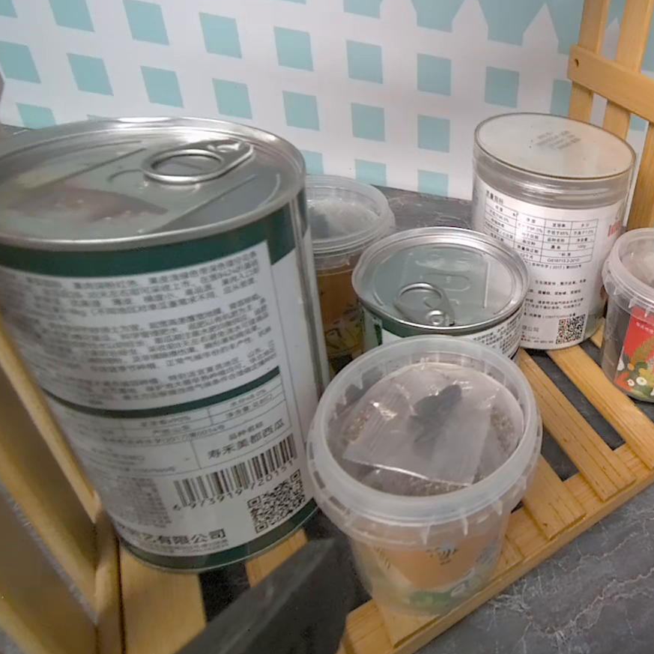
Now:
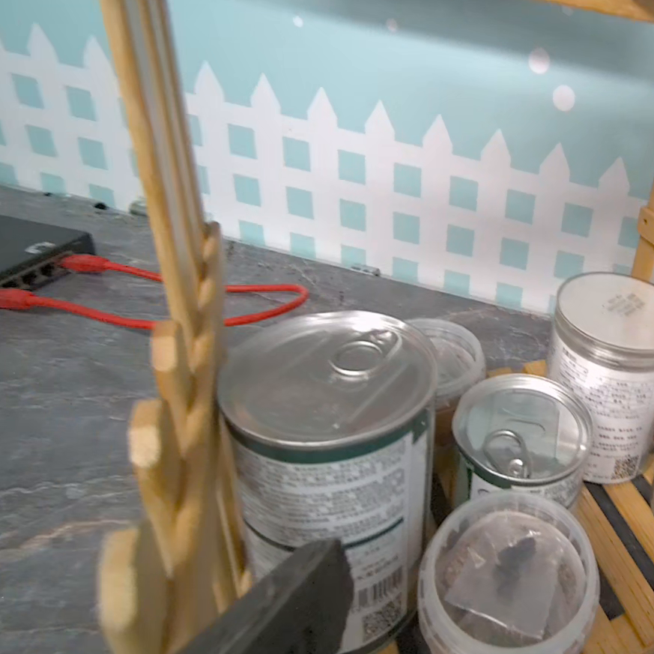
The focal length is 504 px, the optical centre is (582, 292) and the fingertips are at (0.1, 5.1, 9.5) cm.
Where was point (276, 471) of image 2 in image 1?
[47, 293]
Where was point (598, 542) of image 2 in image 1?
[544, 405]
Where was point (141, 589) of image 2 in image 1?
out of view
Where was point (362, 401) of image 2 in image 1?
[186, 206]
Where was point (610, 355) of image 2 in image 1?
[544, 188]
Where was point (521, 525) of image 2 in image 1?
[442, 375]
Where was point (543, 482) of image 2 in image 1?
[469, 329]
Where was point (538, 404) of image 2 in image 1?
[461, 257]
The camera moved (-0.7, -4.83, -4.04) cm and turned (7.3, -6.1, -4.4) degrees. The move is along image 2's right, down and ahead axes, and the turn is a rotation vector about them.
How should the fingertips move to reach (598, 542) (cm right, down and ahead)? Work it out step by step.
In image 1: (544, 405)
Lens distortion: small, but non-square pixels can throw off triangulation
Estimated depth ≈ 29.6 cm
Right of the camera ≈ 0.9 cm
Down from the camera ≈ 13.8 cm
Offset = (right, down, depth) − fingertips = (0.9, 13.8, 29.6) − (0.1, 5.1, 9.5) = (0.8, 8.7, 20.1) cm
Would closing now pinch that exact spot? no
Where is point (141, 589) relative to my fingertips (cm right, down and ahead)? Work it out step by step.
In image 1: out of view, so can't triangulate
Estimated depth ≈ 9.6 cm
Right of the camera ≈ -8.4 cm
Down from the camera ≈ 5.3 cm
Offset = (right, down, depth) − fingertips = (-8.4, 5.3, 9.6) − (0.1, 5.1, 9.5) = (-8.5, 0.2, 0.1) cm
Would closing now pinch that exact spot? no
